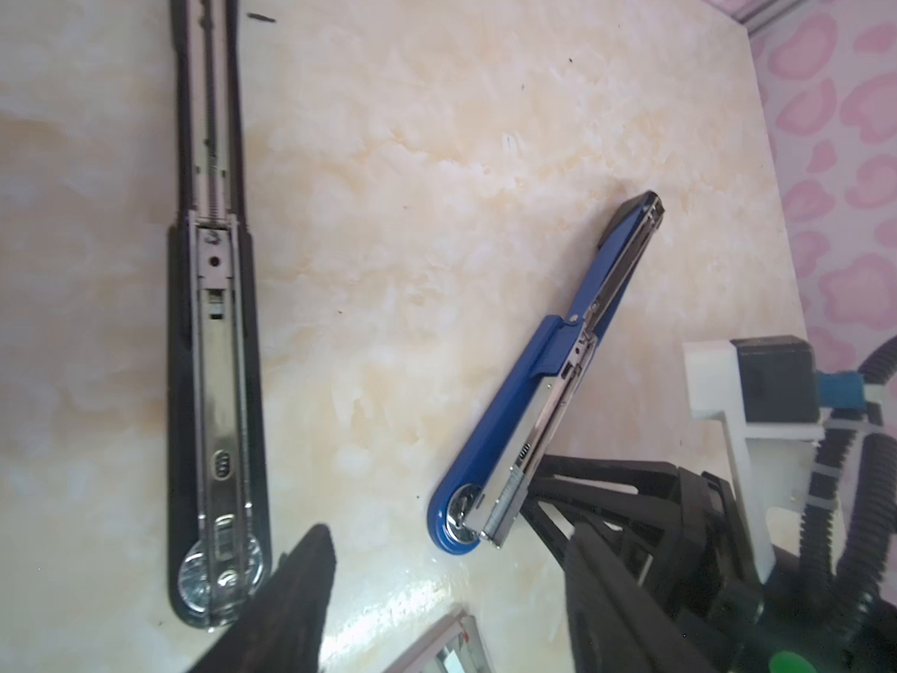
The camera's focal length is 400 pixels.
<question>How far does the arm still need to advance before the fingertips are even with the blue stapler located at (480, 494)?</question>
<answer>9.1 centimeters</answer>
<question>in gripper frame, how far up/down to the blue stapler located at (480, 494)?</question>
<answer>Down: 8.7 centimeters</answer>
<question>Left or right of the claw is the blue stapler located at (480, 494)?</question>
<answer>Right</answer>
